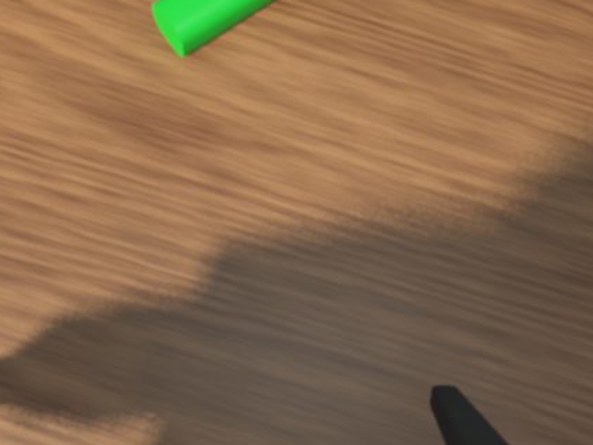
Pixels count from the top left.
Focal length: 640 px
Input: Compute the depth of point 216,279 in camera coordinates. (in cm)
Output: roughly 13.9 cm
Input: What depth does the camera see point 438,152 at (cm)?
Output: roughly 15.2 cm
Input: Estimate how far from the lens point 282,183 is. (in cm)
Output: roughly 14.6 cm
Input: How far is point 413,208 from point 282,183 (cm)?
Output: roughly 3.1 cm
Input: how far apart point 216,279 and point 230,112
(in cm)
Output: roughly 3.9 cm
